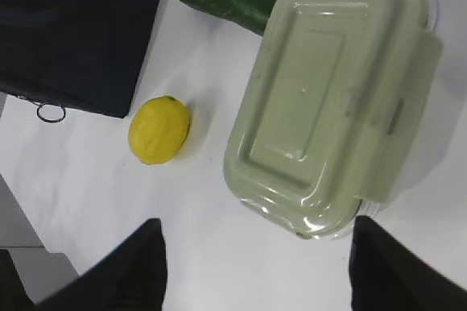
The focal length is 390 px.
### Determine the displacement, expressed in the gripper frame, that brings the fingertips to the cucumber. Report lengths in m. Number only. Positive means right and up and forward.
(-0.003, 0.057, 0.227)

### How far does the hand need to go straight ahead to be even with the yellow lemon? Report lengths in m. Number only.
0.242

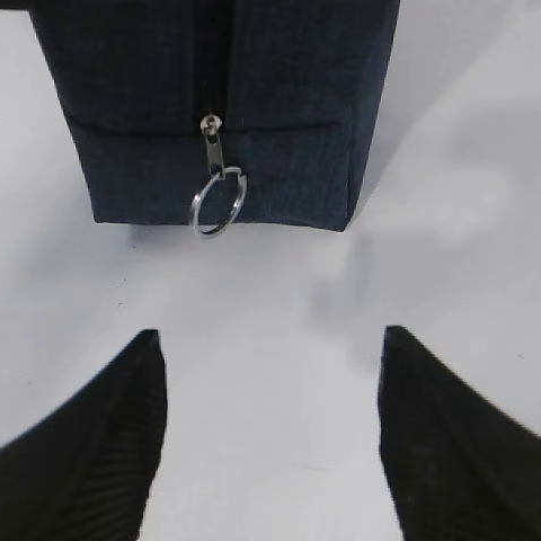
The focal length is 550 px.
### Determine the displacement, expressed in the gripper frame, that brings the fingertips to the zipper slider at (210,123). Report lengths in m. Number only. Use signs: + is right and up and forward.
(-0.018, 0.034, 0.093)

